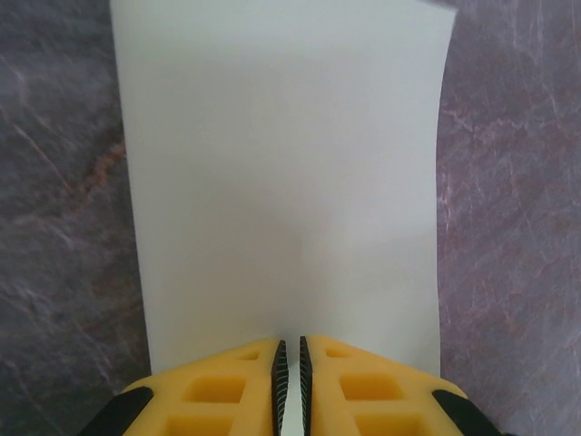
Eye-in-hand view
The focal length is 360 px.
1. If you measured straight from pixel (107,94) to pixel (323,174) with a ruler, what would you get (millimetres)? Digits only.
51
2. Estimate how far from the lens pixel (508,299) is. In millimetres, please. Digits only.
147
3. Pixel (570,213) from pixel (508,299), distance (millimetres)? Digits only.
55
4. What's farther from the viewpoint: pixel (570,213) or pixel (30,84)?
pixel (570,213)
5. camera to pixel (92,72) distance pls
In millimetres, please. Digits only.
65
6. Tell me if pixel (107,94) is nearer to the camera than 100 mm. Answer yes or no.
yes
7. Please report the distance between the lens and pixel (323,174). In millimetres, please. Digits only.
91
